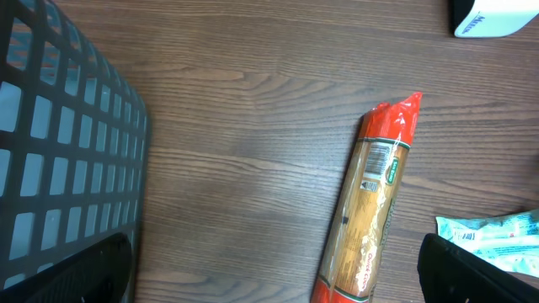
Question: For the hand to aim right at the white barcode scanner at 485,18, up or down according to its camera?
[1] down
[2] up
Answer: [2]

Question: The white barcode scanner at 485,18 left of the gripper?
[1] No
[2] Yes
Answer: [1]

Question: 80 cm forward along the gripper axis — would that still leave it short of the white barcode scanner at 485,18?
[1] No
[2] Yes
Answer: [1]

